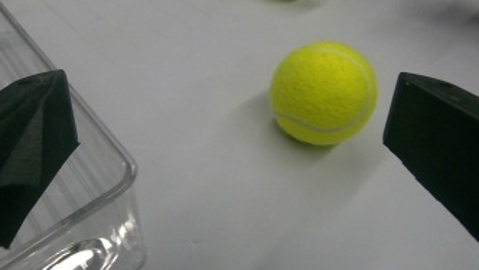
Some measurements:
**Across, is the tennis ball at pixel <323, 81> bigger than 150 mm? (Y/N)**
N

